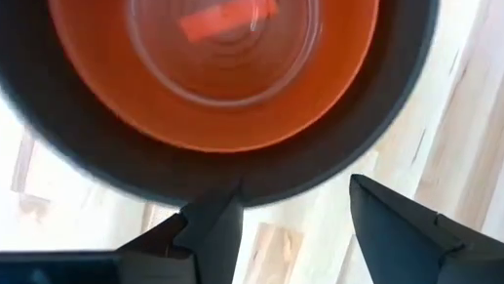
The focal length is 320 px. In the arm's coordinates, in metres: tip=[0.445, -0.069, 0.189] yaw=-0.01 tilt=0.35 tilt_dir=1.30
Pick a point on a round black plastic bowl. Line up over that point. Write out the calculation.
Round black plastic bowl: at (165, 173)
Where the gripper would land: (296, 185)
Gap right in the picture ≈ -0.047 m
Gap up in the picture ≈ 0.004 m
Picture right, in the arm's axes = (cos(yaw), sin(yaw)) = (cos(-0.01), sin(-0.01)) = (1.000, -0.010)
Picture up, in the arm's axes = (-sin(yaw), cos(yaw)) = (0.010, 1.000)
Move = gap right * picture right + gap up * picture up = -0.047 * (1.000, -0.010) + 0.004 * (0.010, 1.000) = (-0.047, 0.004) m
Target = tip + move = (0.445, -0.069) + (-0.047, 0.004) = (0.398, -0.065) m
Distance to move = sqrt((-0.047)^2 + 0.004^2) = 0.047 m
Lined up before the move (within 0.02 m)? 0.047 >= 0.02, so no
